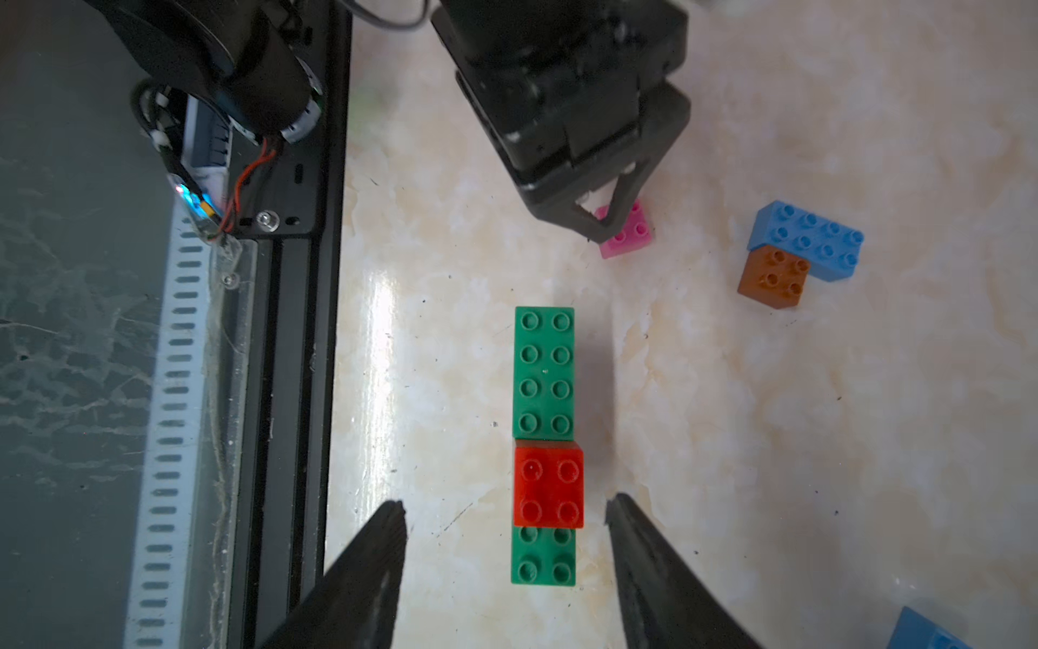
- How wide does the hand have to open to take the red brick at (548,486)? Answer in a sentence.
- The red brick at (548,486) is approximately 3.1cm in width.
